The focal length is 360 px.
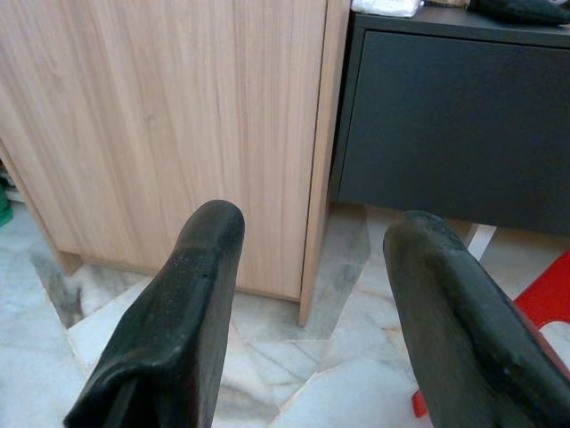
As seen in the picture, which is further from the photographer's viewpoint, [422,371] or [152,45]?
[152,45]

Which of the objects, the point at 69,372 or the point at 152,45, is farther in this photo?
the point at 69,372

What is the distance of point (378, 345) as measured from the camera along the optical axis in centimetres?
74.7

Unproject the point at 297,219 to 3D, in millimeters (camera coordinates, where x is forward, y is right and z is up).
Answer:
(595, 15, -13)

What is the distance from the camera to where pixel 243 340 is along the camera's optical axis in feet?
2.44

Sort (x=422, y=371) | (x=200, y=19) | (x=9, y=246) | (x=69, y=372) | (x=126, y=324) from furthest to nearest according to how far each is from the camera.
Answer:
1. (x=9, y=246)
2. (x=69, y=372)
3. (x=200, y=19)
4. (x=422, y=371)
5. (x=126, y=324)

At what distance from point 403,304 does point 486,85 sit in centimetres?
59.3

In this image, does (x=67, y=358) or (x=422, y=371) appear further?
(x=67, y=358)

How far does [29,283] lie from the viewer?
0.82 m

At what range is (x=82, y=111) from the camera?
55.1 cm

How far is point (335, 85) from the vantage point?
0.48 metres

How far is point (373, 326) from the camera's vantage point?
0.78 m

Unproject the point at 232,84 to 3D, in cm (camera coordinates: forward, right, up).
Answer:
(47.4, -7.3, 16.7)

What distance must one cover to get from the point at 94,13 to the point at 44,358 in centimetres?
62.2

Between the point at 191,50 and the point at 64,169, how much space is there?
0.35 m

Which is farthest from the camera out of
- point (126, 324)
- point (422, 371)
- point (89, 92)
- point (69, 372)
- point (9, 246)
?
point (9, 246)

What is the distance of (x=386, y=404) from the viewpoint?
0.66 meters

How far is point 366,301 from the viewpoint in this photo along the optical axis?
83.5cm

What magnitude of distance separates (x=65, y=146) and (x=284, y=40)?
1.371 ft

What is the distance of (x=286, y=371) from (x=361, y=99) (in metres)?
0.52

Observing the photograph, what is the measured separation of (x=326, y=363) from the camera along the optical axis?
2.334 ft

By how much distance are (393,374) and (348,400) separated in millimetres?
107

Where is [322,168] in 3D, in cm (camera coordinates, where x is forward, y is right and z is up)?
(52.4, 5.0, 6.2)
